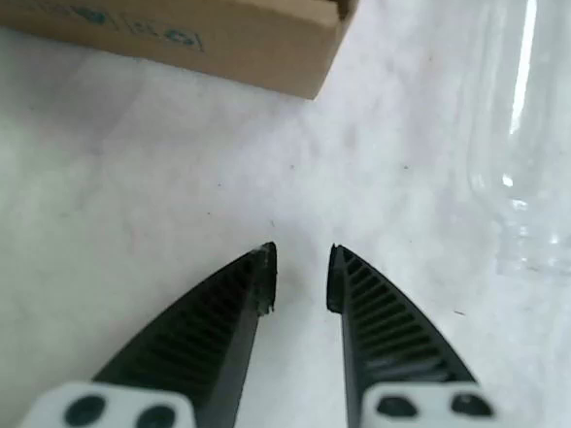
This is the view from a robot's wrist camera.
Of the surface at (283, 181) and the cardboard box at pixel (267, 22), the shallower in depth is the cardboard box at pixel (267, 22).
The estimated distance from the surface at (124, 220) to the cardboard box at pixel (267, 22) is 101 millimetres.
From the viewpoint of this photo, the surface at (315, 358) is 174 millimetres away.
